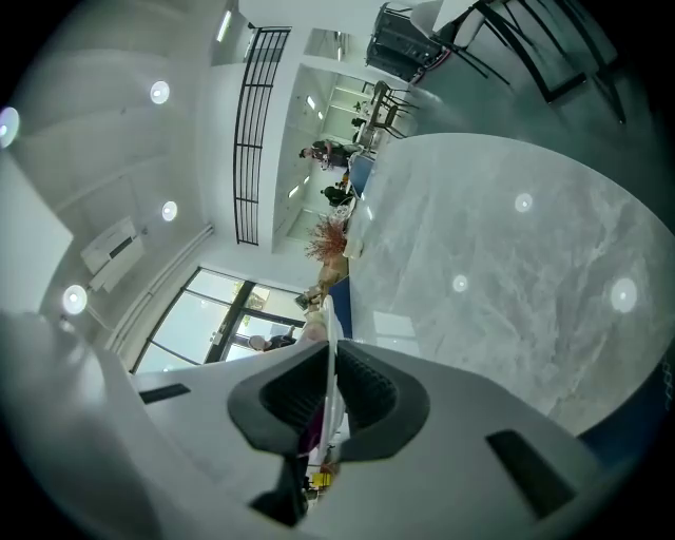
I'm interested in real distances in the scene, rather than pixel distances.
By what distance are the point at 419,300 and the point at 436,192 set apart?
9.29 inches

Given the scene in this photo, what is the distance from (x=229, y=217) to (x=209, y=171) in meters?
1.57

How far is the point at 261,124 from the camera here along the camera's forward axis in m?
2.90

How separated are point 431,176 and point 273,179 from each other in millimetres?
4349

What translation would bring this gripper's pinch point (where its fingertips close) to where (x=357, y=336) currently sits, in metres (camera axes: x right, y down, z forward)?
(0.081, 0.206, 0.443)

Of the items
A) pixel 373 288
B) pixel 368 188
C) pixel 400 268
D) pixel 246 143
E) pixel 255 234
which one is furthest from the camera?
pixel 255 234

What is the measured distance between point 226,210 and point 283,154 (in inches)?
100.49

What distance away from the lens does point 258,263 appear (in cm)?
477.4

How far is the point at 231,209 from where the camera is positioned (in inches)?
170.50

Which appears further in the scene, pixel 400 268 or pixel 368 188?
pixel 368 188

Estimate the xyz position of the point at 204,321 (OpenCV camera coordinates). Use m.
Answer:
(-3.437, 1.440, 3.318)

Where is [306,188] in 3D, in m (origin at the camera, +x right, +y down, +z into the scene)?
(-1.544, -3.959, 7.610)

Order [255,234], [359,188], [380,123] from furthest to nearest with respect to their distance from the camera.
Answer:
[255,234] > [380,123] > [359,188]

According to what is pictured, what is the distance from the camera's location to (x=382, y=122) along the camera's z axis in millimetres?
2051

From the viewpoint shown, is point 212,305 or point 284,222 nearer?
point 212,305

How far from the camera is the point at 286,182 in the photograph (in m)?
4.54

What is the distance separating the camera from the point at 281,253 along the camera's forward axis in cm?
530.1

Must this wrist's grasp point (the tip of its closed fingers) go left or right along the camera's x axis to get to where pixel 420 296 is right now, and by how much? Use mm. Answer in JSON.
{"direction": "right", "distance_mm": 172}

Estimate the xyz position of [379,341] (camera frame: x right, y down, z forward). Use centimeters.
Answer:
(11.3, 20.2, 39.5)

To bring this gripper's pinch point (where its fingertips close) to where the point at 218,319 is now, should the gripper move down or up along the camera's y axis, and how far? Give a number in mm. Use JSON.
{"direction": "down", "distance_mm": 1342}

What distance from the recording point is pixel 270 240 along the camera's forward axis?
493.0cm

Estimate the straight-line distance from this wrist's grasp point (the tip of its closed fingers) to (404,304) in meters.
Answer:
0.28

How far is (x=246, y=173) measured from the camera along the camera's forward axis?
3.67m

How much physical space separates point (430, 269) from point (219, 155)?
5399 mm

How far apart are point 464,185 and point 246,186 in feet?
16.70

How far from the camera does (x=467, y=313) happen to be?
0.18 meters

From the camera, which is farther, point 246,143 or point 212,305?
point 212,305
